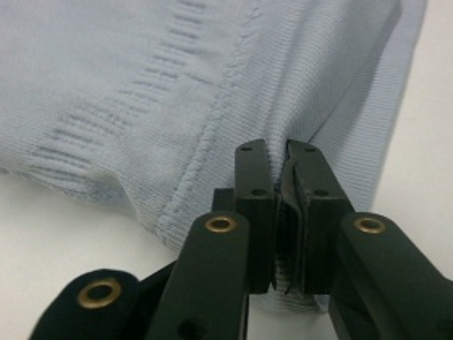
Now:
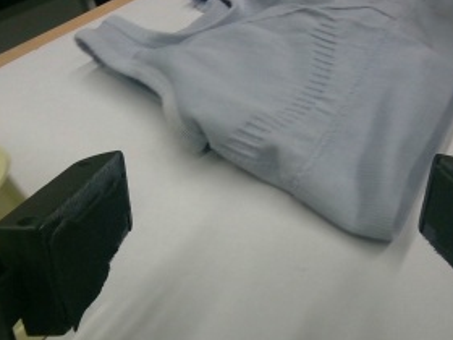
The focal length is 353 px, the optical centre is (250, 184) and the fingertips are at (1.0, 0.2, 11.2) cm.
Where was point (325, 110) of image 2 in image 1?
[204, 77]
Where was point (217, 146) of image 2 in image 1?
[20, 175]
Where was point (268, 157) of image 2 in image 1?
[108, 189]
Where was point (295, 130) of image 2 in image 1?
[151, 126]
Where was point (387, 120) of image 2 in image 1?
[302, 84]
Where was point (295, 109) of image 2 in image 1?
[151, 81]
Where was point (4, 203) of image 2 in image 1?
out of view
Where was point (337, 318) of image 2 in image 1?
out of view
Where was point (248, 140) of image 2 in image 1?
[64, 162]
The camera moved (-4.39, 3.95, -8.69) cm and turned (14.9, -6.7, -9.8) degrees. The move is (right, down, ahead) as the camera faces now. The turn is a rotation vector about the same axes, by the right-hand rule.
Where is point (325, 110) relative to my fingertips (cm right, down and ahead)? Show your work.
Match in image 1: (204, 77)
Lens distortion: small
With the camera's turn undone = (204, 77) rotated by (-14.9, 6.7, 9.8) degrees = (257, 169)
Disparity in x = 257 − 325 = -68 px
Pixels from centre = 257 − 250 = 7 px
Depth = (focal length × move right − pixels from centre × move ahead) / disparity = (353 × (-4.39) − 7 × (-8.69)) / (-68) = (-1549.67 − (-60.83)) / (-68) = -1488.84 / (-68) = 21.9 cm
Right of the camera = (x − centre x) × depth / focal length = (325 − 250) × 21.9 / 353 = 4.7 cm
Down from the camera = (y − centre y) × depth / focal length = (110 − 184) × 21.9 / 353 = -4.6 cm
From the fingertips = (right, down, depth) − fingertips = (4.7, -4.6, 21.9) − (1.0, 0.2, 11.2) = (3.7, -4.8, 10.7) cm
Would the fingertips close on that exact spot? no
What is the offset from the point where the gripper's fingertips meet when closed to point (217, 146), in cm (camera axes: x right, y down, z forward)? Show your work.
Match in image 1: (20, 175)
Lens distortion: small
With the camera's turn undone = (20, 175) rotated by (-14.9, 6.7, 9.8) degrees = (69, 231)
Disparity in x = 69 − 217 = -148 px
Pixels from centre = 69 − 250 = -181 px
Depth = (focal length × move right − pixels from centre × move ahead) / disparity = (353 × (-4.39) − (-181) × (-8.69)) / (-148) = (-1549.67 − 1572.89) / (-148) = -3122.56 / (-148) = 21.1 cm
Right of the camera = (x − centre x) × depth / focal length = (217 − 250) × 21.1 / 353 = -2.0 cm
Down from the camera = (y − centre y) × depth / focal length = (146 − 184) × 21.1 / 353 = -2.3 cm
From the fingertips = (right, down, depth) − fingertips = (-2.0, -2.3, 21.1) − (1.0, 0.2, 11.2) = (-3.0, -2.5, 9.9) cm
Would the fingertips close on that exact spot? no
